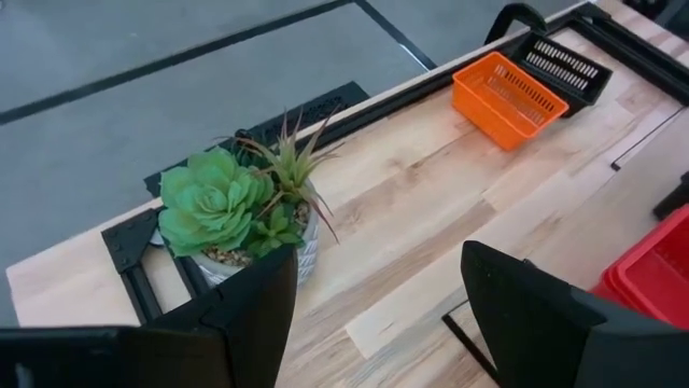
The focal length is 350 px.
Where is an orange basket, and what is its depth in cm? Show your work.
Pixel: (508, 104)
Edge pixels: (466, 68), (540, 130)
Span in the image = √((540 − 466)² + (130 − 68)²) = 97 px
Physical span ≈ 15.5 cm
Distance from the camera = focal length × physical span / span in the image = 350 × 15.5 / 97 = 55.9 cm
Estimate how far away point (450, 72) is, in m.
0.614
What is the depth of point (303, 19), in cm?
200.0
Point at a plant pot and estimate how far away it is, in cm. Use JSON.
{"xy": [216, 271], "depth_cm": 30.6}
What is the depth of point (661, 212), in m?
0.337
